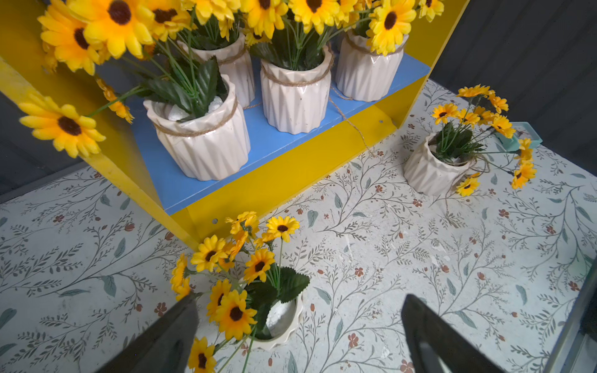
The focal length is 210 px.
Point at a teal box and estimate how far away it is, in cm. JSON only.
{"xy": [525, 132], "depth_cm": 48.0}
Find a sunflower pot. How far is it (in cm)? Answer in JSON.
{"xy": [206, 143], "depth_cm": 20.0}
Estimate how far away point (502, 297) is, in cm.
32.4
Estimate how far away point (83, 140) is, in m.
0.13
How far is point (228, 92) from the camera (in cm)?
21.1
